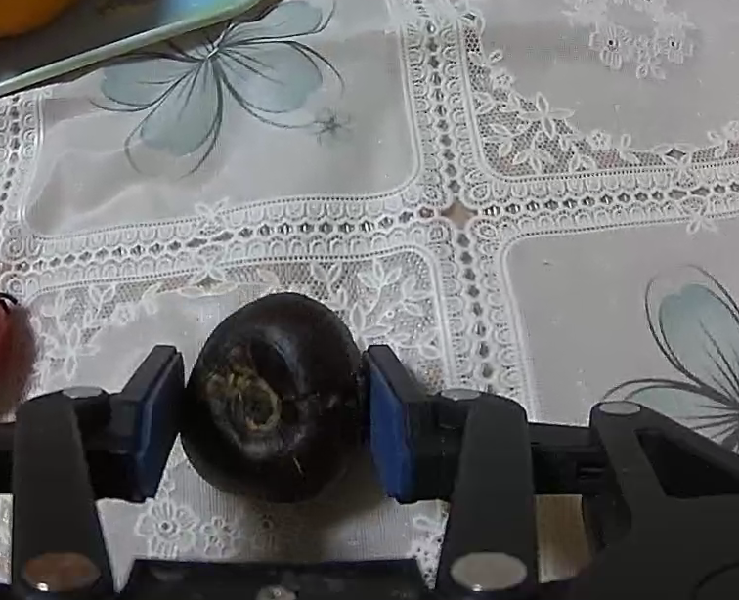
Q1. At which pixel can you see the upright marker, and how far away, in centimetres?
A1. I can't tell, because I don't see any upright marker.

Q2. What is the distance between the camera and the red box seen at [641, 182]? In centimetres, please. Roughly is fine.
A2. I can't spot any red box.

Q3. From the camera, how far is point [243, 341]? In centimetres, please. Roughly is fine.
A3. about 13 cm

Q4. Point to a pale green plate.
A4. [27, 75]

